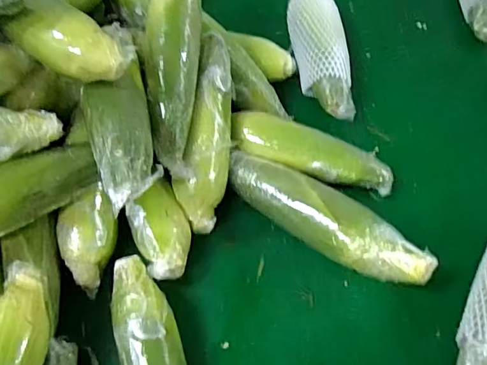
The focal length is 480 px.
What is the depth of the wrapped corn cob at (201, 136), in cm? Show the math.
Endpoints: (226, 44), (188, 220)
Real size ≈ 20.6 cm
Size in the image = √((226 − 188)² + (220 − 44)²) = 180 px
Distance from the camera = focal length × real size / size in the image = 480 × 20.6 / 180 = 54.9 cm
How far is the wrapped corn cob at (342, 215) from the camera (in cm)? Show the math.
Endpoints: (230, 160), (428, 280)
Real size ≈ 26.3 cm
Size in the image = √((428 − 230)² + (280 − 160)²) = 232 px
Distance from the camera = focal length × real size / size in the image = 480 × 26.3 / 232 = 54.4 cm
